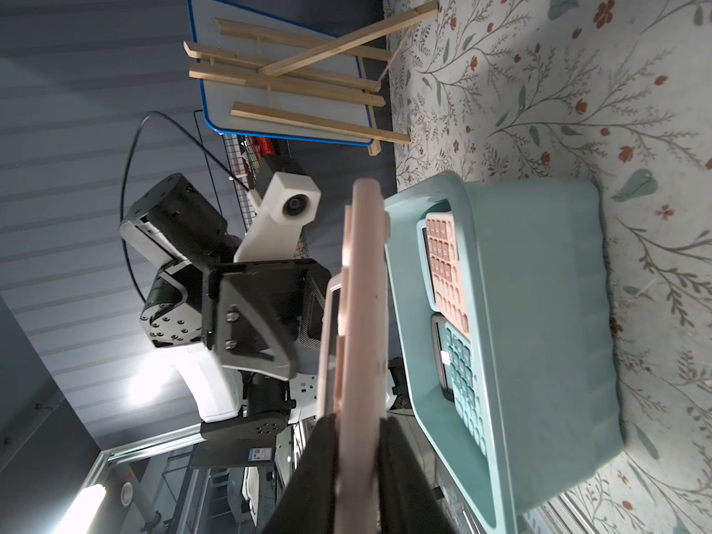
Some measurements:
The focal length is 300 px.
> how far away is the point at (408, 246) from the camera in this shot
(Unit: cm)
41.1 centimetres
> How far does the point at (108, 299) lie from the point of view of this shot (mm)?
717 millimetres
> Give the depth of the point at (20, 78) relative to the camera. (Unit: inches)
22.0 inches
